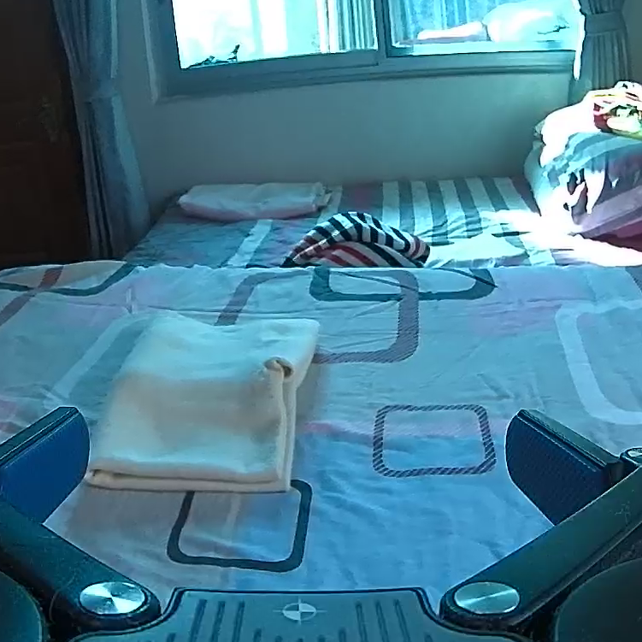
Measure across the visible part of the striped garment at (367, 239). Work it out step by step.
Real span ≈ 28.7 cm
Opposite edges: (302, 239), (426, 240)
Apparent span = √((426 − 302)² + (240 − 239)²) = 124 px
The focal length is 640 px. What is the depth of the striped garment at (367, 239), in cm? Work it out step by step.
Distance = focal length × real span / apparent span = 640 × 28.7 / 124 = 148.1 cm
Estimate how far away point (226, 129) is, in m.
2.419
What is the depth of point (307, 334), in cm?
70.5
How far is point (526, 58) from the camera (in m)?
2.203
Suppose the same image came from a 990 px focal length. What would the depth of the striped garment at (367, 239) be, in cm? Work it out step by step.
Distance = focal length × real span / apparent span = 990 × 28.7 / 124 = 229.1 cm
